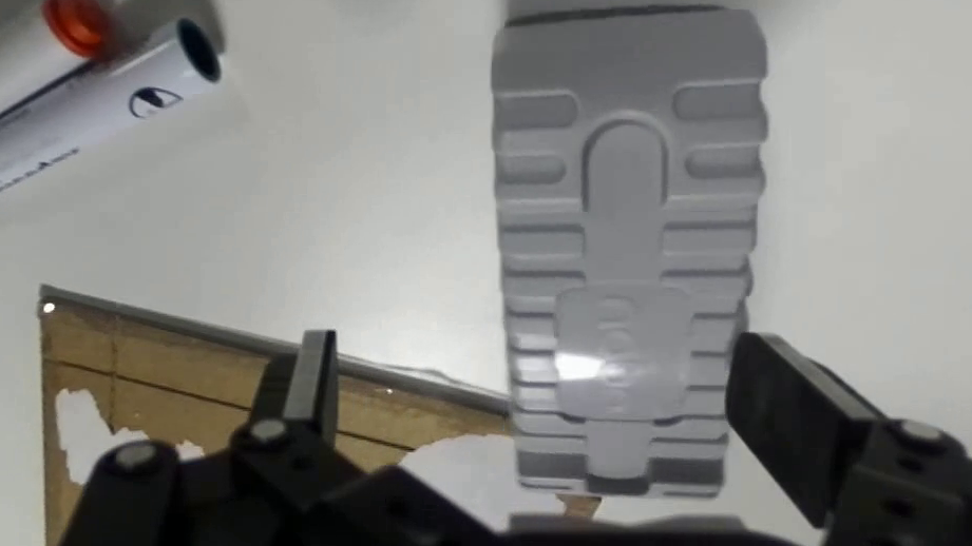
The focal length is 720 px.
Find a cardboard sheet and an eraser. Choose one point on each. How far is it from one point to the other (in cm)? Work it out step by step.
Cardboard sheet: at (158, 367), depth ≈ 25.6 cm
Eraser: at (624, 238), depth ≈ 15.9 cm
Gap across the image ≈ 14.0 cm
Depth gap = 25.6 - 15.9 = 9.7 cm
Straight-line distance = sqrt(gap across the image^2 + depth gap^2) = sqrt(14.0^2 + 9.7^2) = 17.0 cm
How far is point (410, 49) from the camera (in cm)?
19.2
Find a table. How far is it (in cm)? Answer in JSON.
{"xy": [910, 155], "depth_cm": 19.6}
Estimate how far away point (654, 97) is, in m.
0.147
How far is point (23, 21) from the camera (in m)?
0.184
